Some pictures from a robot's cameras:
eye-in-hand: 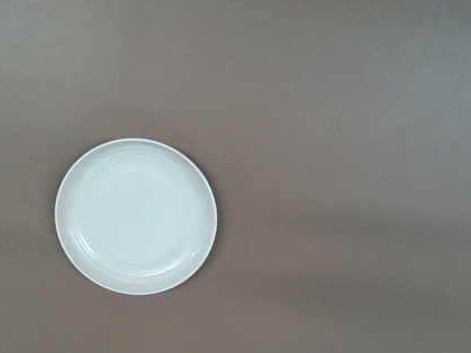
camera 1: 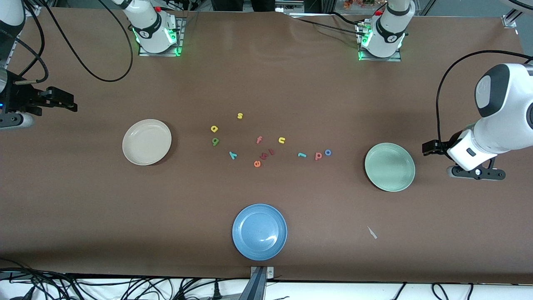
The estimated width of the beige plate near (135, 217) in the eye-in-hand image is 20.1 centimeters.
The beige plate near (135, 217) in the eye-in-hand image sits 54.9 centimeters from the camera.
